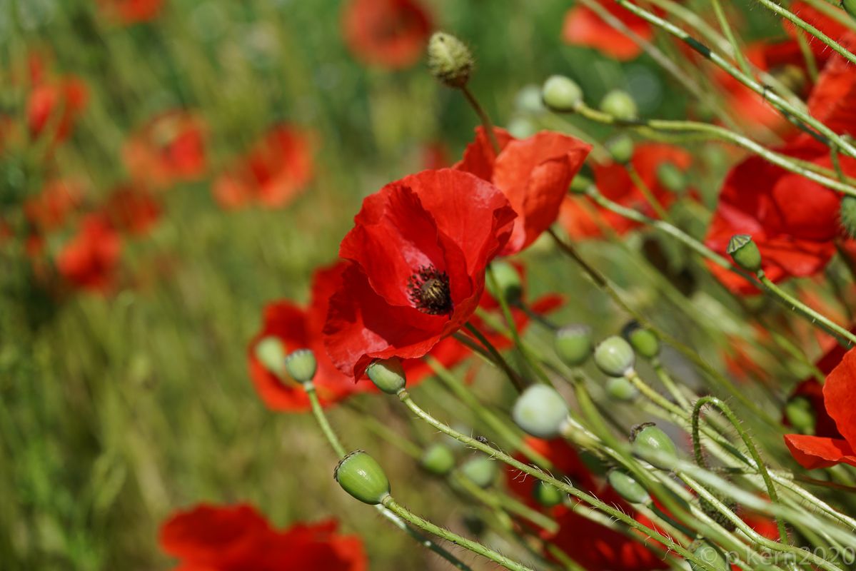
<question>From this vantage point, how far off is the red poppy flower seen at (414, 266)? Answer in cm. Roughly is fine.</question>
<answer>About 39 cm</answer>
